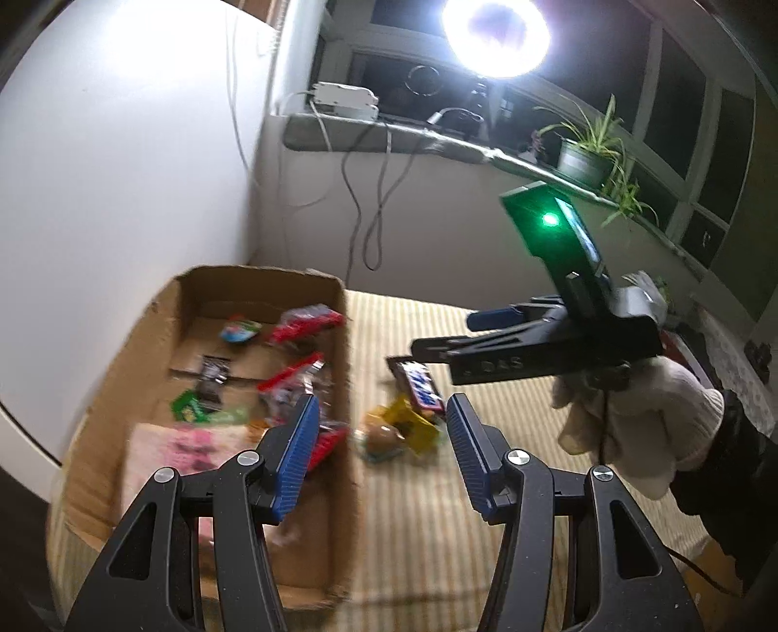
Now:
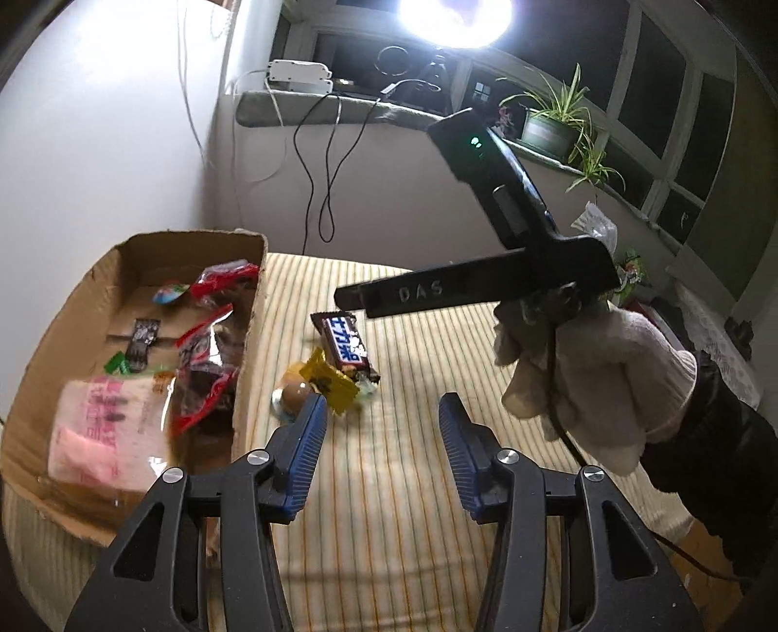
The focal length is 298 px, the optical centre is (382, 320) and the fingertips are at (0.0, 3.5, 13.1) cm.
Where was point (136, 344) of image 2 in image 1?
[207, 383]
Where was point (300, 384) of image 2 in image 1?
[381, 427]
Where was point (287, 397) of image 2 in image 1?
[373, 441]
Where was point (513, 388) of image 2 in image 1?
[568, 430]
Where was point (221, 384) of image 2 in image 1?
[329, 439]
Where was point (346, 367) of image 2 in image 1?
[426, 412]
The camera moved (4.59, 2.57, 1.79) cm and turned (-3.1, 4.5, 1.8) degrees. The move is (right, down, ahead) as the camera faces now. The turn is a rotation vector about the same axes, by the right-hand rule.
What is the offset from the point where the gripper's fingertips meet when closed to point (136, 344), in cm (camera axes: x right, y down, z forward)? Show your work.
In image 1: (207, 383)
Lens distortion: too large to triangulate
Depth ≈ 18.6 cm
Right of the camera ≈ -20.7 cm
Down from the camera ≈ 2.0 cm
Offset = (right, down, depth) − fingertips = (-20.7, 2.0, 18.6) − (0.0, 3.5, 13.1) = (-20.7, -1.5, 5.5) cm
Between the fingers? no
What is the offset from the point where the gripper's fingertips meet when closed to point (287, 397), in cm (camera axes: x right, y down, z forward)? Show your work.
In image 1: (373, 441)
Lens distortion: too large to triangulate
Depth ≈ 19.7 cm
Right of the camera ≈ -6.7 cm
Down from the camera ≈ 5.4 cm
Offset = (right, down, depth) − fingertips = (-6.7, 5.4, 19.7) − (0.0, 3.5, 13.1) = (-6.7, 1.9, 6.6) cm
Between the fingers? no
